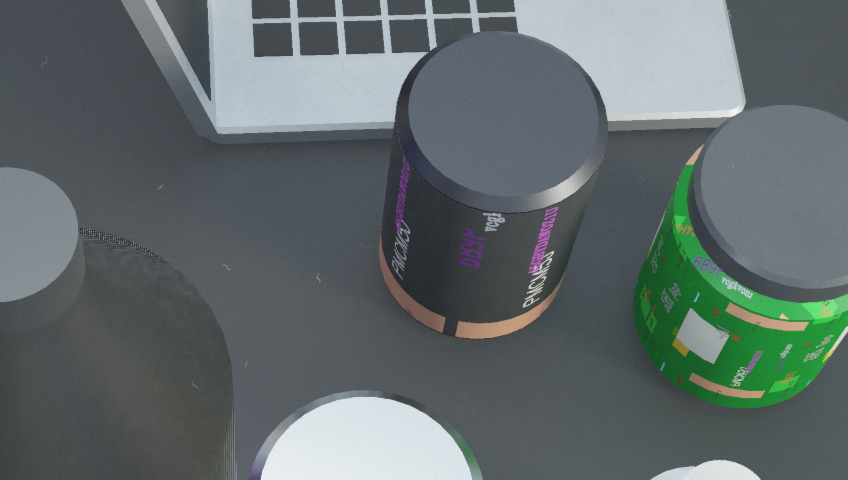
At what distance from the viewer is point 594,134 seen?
603mm

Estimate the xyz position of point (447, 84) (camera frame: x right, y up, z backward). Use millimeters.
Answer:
(8, 54, -608)

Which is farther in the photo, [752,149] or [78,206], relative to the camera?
[78,206]

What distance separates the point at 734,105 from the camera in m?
0.731

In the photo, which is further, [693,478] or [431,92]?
[431,92]

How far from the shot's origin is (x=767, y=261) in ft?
1.938

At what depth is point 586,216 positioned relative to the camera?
2.345 ft

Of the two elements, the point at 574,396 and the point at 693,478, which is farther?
the point at 574,396

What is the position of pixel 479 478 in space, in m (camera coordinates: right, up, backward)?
(0.017, -0.074, -0.544)

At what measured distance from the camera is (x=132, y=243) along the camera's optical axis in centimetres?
42.8

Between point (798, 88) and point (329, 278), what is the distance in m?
0.222

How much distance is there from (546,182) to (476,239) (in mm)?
34

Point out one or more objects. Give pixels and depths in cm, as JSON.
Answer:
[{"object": "can", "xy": [488, 181], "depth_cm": 59.1}]

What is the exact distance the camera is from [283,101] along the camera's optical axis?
71.5 cm

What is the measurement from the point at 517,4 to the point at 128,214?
0.188 m

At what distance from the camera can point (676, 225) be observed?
2.026 feet

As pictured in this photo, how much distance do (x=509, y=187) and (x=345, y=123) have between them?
0.139 metres

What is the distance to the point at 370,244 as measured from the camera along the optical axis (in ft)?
2.299
